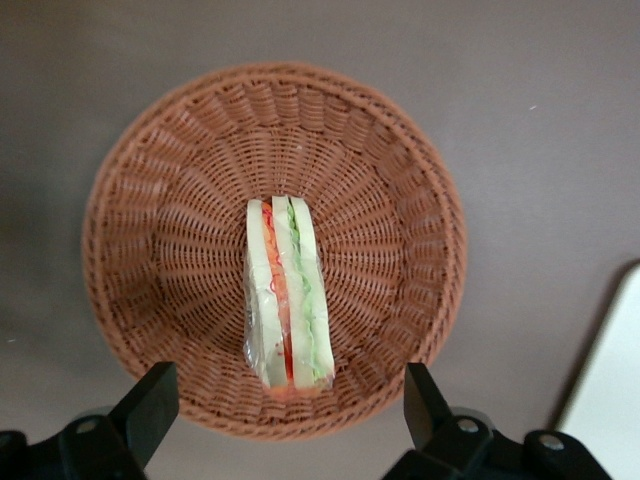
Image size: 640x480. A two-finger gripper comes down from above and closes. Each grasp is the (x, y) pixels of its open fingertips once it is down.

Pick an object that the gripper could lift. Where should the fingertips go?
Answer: [[228, 327], [350, 312]]

